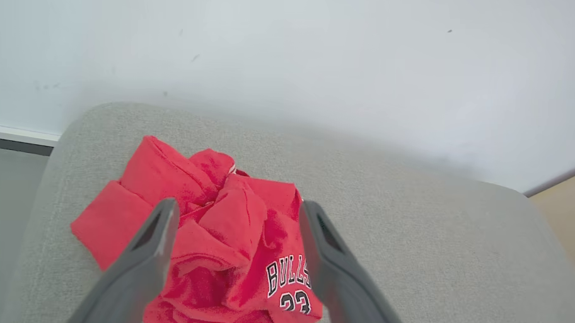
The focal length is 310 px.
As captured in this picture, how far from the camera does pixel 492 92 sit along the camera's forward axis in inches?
21.95

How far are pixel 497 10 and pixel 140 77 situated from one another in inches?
19.26

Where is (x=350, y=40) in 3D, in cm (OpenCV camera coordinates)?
(8.1, -16.3, 44.4)

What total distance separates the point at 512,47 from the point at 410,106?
0.498ft

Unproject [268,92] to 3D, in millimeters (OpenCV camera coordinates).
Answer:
(-32, -108, 497)

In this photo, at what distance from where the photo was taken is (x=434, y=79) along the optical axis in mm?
514

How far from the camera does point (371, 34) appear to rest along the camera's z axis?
44.0cm

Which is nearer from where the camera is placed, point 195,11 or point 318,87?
point 195,11

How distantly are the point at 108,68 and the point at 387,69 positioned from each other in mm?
405

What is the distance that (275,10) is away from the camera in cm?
39.4

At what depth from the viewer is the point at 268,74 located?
0.470 meters

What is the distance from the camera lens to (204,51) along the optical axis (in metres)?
0.424

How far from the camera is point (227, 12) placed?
0.386 m

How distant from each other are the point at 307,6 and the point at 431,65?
0.699ft

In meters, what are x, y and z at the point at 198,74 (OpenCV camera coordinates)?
(-0.133, -0.129, 0.453)

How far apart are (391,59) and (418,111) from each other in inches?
5.25

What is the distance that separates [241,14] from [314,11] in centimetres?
9.1

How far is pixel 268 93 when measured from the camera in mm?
497

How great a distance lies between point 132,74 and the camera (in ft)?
1.413
